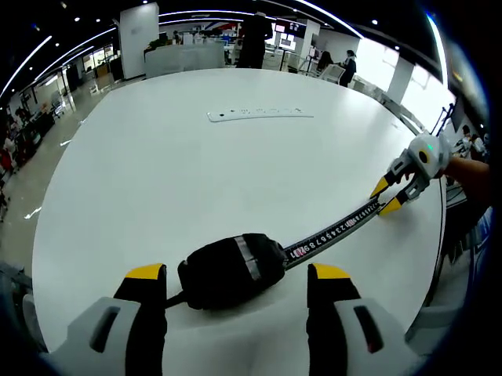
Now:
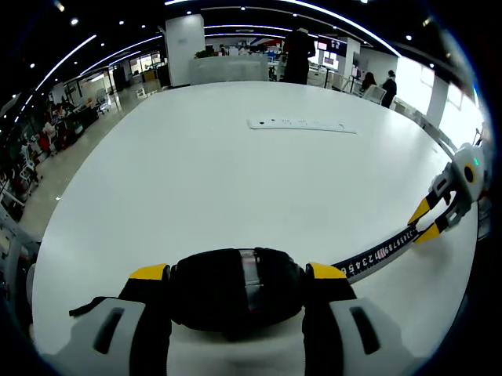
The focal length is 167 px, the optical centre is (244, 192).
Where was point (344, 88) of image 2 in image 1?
[301, 67]
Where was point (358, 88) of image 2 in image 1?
[316, 68]
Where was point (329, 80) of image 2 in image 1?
[285, 60]
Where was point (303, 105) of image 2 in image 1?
[261, 91]
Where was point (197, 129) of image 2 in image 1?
[159, 127]
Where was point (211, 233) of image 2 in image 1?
[193, 230]
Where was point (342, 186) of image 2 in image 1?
[303, 171]
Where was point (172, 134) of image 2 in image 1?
[135, 135]
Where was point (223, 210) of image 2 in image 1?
[199, 207]
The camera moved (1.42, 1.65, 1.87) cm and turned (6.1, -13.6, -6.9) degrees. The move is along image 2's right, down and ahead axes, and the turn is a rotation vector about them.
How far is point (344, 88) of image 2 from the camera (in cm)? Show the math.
Same point in image 1: (301, 67)
Lens distortion: too large to triangulate
Estimated depth ~ 295.5 cm
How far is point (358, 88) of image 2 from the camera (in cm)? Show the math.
Same point in image 1: (316, 68)
Lens distortion: too large to triangulate
Estimated depth ~ 252.5 cm
